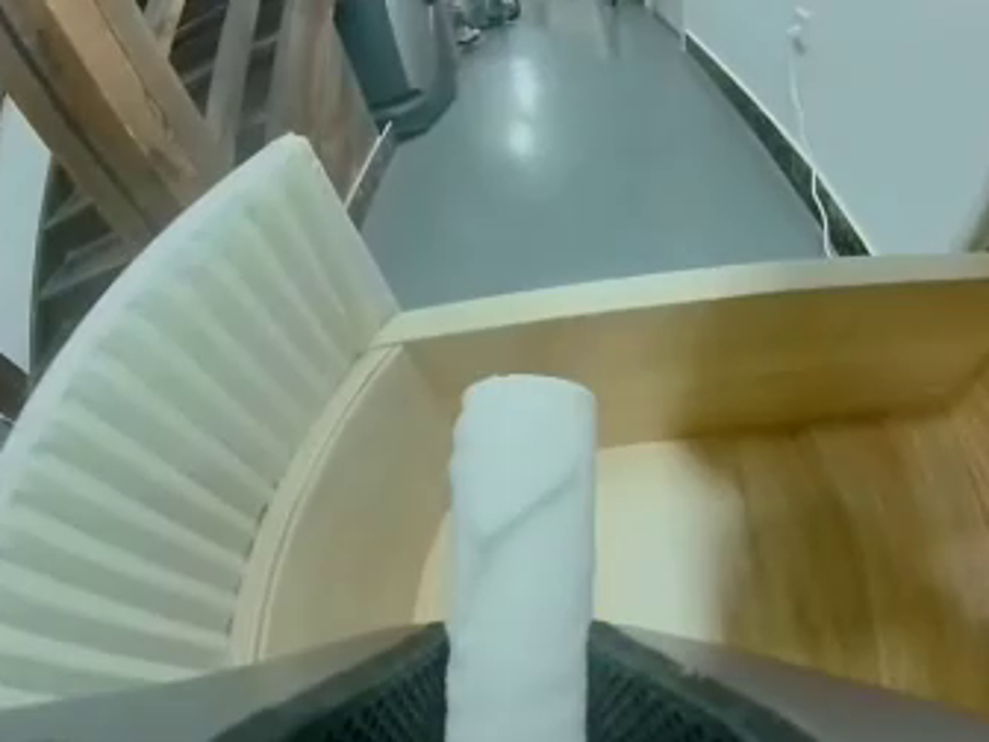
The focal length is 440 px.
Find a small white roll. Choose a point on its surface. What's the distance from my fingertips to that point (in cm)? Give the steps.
Where the fingertips would meet: at (496, 625), depth: about 10.7 cm
Small white roll: at (525, 431), depth: about 10.5 cm
Forward = object depth - fingertip depth = 10.5 - 10.7 = -0.2 cm
Right of the fingertips: about 0.7 cm
Down from the fingertips: about -4.9 cm
Straight-line distance = sqrt(forward^2 + right^2 + down^2) = sqrt((-0.2)^2 + 0.7^2 + (-4.9)^2) = 5.0 cm
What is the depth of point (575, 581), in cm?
10.0
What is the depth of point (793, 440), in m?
0.208
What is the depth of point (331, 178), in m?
1.127
